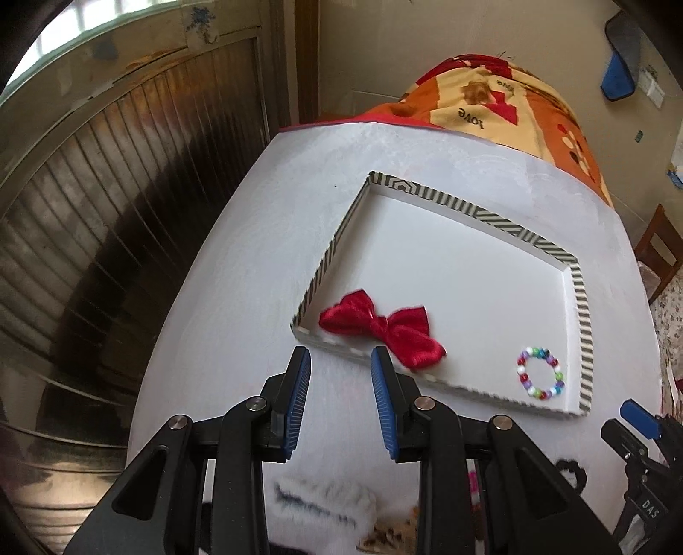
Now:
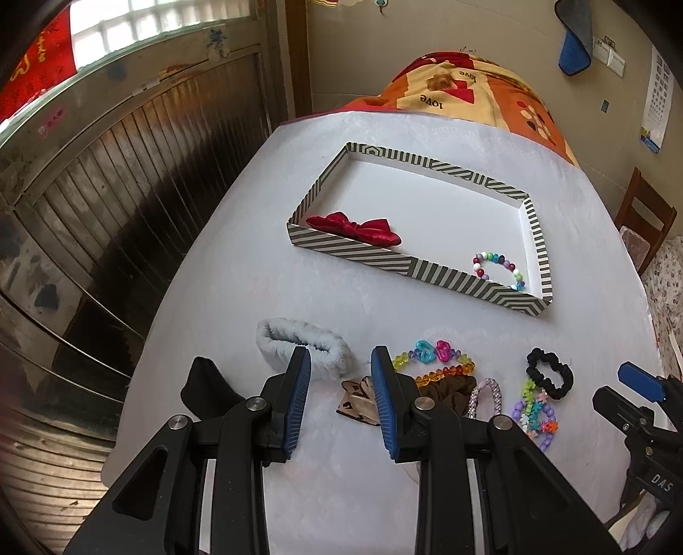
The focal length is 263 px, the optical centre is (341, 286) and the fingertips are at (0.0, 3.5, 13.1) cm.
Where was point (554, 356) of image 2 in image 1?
[575, 463]
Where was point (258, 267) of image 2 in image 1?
[251, 372]
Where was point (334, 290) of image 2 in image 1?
[354, 413]
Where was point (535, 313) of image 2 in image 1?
[567, 419]
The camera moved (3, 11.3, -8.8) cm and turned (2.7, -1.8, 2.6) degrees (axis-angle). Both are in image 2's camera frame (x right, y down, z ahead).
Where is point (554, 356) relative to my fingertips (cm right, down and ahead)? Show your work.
Match in image 1: (575, 463)
Lens distortion: too large to triangulate
Estimated depth ≈ 22.1 cm
Right of the camera ≈ 24.5 cm
Down from the camera ≈ 8.0 cm
From the fingertips = (right, down, depth) - fingertips = (24.5, 8.0, 22.1) - (0.0, 3.5, 13.1) = (24.5, 4.5, 9.0) cm
If I closed now, would that point be between the fingertips? no
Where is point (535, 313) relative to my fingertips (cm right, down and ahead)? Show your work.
Match in image 1: (567, 419)
Lens distortion: too large to triangulate
Estimated depth ≈ 25.7 cm
Right of the camera ≈ 23.7 cm
Down from the camera ≈ 3.3 cm
From the fingertips = (right, down, depth) - fingertips = (23.7, 3.3, 25.7) - (0.0, 3.5, 13.1) = (23.7, -0.2, 12.6) cm
If I closed now, would that point be between the fingertips? no
